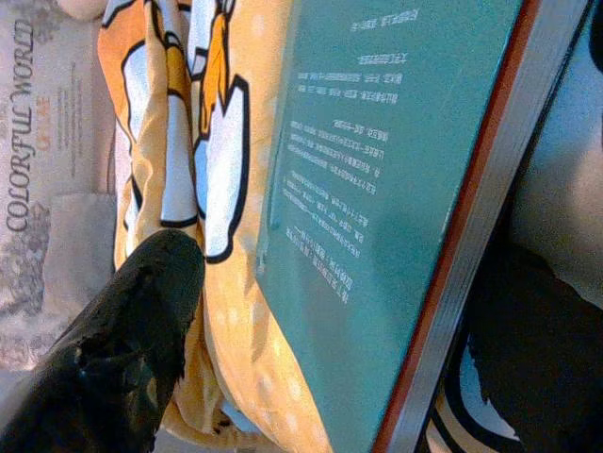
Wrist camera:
Operator: Determine whether pixel (468, 322) is located at a distance greater than 14 cm from the camera. True or false?
Robot: false
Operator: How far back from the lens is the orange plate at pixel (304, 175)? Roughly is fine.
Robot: can't see any orange plate
Operator: What's the z-distance of the book at pixel (378, 189) from the camera? Roughly is fine.
Robot: 9 cm
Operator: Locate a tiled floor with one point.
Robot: can't see any tiled floor
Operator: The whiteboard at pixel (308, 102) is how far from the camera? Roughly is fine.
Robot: not in the image
